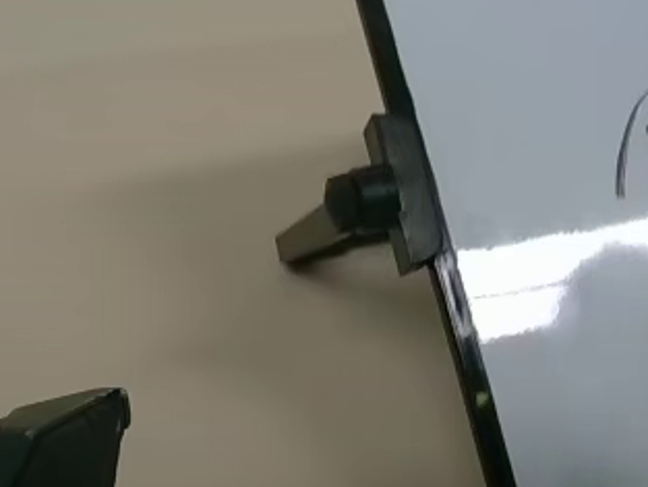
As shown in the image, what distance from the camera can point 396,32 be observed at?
176mm

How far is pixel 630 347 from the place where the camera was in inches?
6.37

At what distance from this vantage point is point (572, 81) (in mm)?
178

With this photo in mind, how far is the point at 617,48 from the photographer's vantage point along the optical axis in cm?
18.1

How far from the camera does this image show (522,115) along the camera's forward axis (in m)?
0.174

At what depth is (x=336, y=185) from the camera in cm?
16.3

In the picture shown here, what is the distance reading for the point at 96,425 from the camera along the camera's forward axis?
9.1 centimetres

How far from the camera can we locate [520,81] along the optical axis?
177mm

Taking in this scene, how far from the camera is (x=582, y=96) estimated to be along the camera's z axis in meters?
0.177
